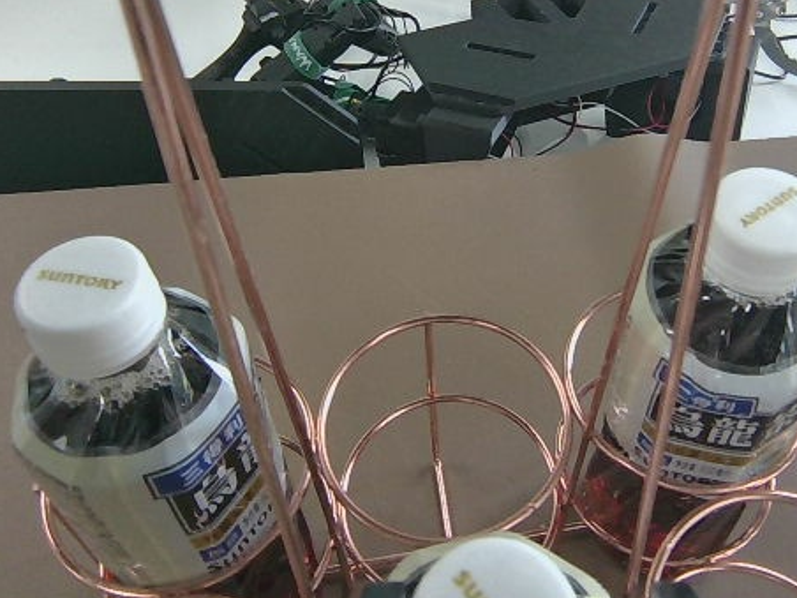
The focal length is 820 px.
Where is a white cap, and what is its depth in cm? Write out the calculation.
Location: (90, 304)
Edge pixels: (60, 246), (121, 369)
Apparent size = sqrt((121 - 60)**2 + (369 - 246)**2) = 137 px
Actual size ~ 3.3 cm
Distance = focal length * actual size / apparent size = 820 * 3.3 / 137 = 19.8 cm
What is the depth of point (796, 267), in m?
0.210
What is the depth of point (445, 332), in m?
0.443
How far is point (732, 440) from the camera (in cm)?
24.6
